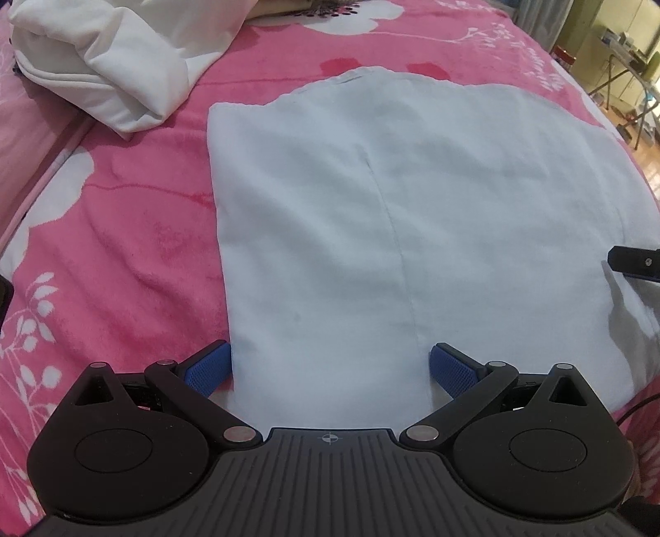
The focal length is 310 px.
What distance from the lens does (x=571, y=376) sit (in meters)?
0.070

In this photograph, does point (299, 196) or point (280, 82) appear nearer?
point (299, 196)

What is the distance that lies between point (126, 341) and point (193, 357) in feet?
0.214

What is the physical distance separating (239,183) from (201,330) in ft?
0.257

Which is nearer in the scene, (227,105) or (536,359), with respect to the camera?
(536,359)

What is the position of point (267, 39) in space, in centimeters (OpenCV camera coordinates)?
(-6.9, -25.3, 26.3)

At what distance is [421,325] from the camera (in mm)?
140

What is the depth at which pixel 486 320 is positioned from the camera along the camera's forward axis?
0.468ft

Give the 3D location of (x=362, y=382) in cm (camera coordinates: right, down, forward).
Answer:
(1.4, 4.8, 12.8)

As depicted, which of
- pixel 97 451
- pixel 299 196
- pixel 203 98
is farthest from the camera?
pixel 203 98

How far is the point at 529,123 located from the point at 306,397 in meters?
0.257

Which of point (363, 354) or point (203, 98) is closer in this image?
point (363, 354)

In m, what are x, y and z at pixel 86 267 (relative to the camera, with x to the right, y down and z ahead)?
(-0.153, -0.003, 0.148)

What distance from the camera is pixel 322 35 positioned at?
10.80 inches

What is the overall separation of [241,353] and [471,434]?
10.1 cm

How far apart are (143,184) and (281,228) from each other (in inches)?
4.47

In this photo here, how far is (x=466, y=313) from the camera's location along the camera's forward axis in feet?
0.470

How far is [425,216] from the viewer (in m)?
0.160

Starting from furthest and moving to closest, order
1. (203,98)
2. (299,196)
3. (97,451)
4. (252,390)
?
(203,98), (299,196), (252,390), (97,451)

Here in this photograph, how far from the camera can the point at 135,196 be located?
0.172 m

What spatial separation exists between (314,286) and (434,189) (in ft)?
0.293

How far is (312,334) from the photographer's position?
134 millimetres

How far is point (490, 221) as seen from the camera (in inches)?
6.42
